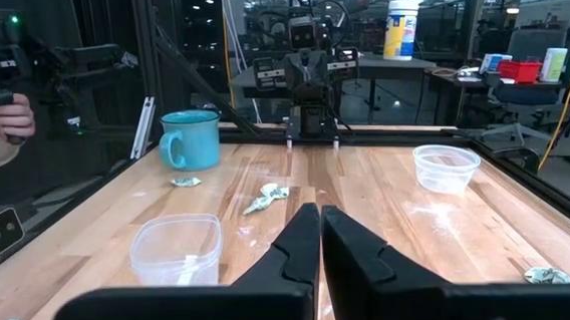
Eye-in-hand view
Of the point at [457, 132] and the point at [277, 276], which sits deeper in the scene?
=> the point at [457, 132]
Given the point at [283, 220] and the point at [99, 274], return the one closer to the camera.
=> the point at [99, 274]
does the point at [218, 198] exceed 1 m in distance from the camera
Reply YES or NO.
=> NO
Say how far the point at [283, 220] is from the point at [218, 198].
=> 0.124 m
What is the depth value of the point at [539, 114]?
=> 3.152 m
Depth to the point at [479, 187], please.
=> 0.554 m
